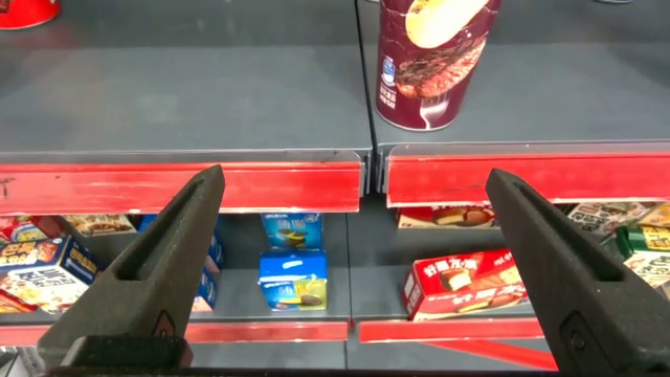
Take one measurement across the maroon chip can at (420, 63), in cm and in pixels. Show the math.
True size ≈ 6.1 cm
Edge pixels: (378, 61), (475, 66)
Size in the image = √((475 − 378)² + (66 − 61)²) = 97 px
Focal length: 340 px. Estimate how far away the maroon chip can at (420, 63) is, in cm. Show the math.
Depth = focal length × true size ÷ size in the image = 340 × 6.1 ÷ 97 = 21.4 cm
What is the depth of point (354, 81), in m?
0.288
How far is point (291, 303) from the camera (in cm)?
52.8
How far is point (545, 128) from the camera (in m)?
0.247
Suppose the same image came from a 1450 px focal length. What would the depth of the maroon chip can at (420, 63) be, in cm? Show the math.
Depth = focal length × true size ÷ size in the image = 1450 × 6.1 ÷ 97 = 91.2 cm
